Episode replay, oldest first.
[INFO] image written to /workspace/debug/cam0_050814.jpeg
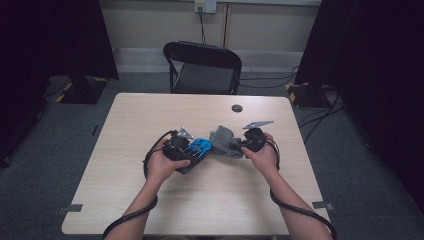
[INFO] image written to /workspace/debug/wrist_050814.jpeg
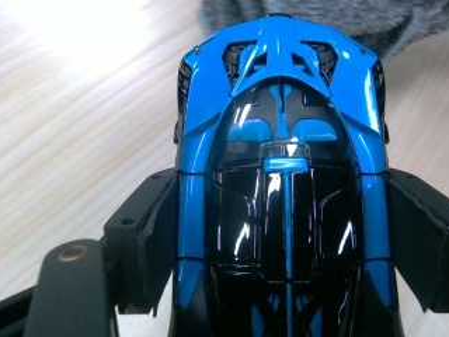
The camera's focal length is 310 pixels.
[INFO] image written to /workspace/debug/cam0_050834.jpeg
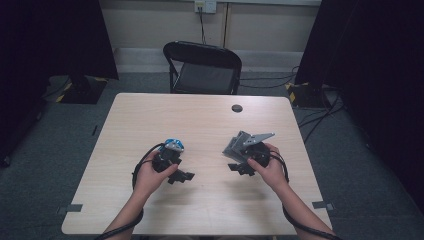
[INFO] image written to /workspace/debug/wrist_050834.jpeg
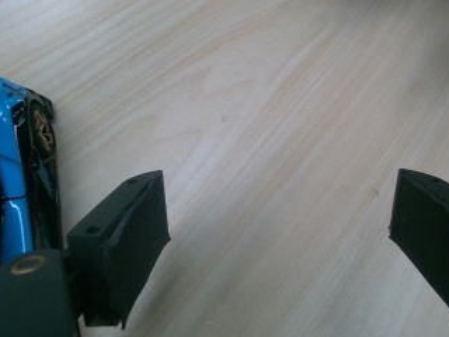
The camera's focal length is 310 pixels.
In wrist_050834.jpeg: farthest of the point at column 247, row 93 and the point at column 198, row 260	The point at column 247, row 93
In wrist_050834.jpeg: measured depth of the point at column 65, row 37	16 cm
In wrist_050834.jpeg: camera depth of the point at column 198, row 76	16 cm
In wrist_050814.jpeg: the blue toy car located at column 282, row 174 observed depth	8 cm
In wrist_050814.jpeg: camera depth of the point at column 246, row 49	9 cm
